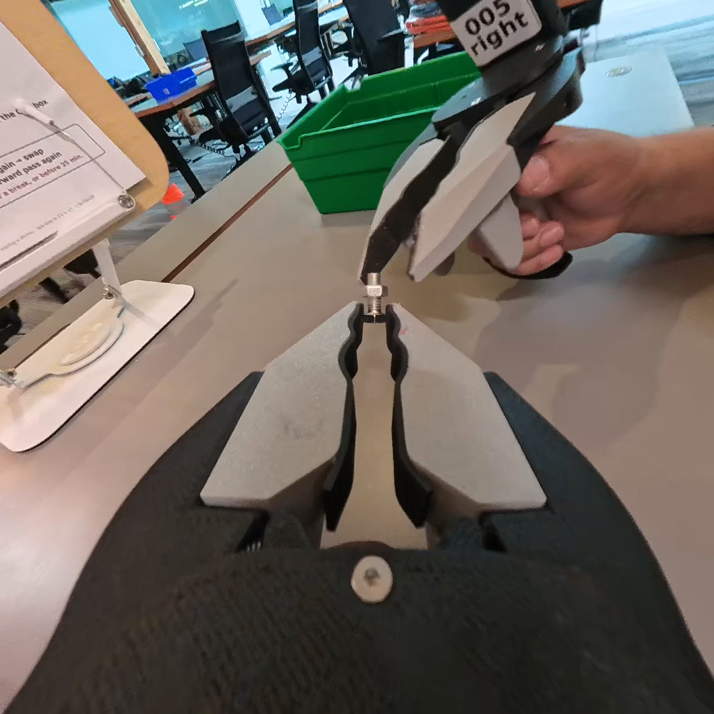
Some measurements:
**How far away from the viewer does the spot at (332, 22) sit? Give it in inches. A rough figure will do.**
around 134 in

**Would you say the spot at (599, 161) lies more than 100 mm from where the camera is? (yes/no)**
yes

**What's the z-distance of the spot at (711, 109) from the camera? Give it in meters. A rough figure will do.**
around 1.68 m

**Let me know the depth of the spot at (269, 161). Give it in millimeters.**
around 714 mm

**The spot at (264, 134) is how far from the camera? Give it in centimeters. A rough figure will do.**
around 332 cm

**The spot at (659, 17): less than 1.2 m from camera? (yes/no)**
no

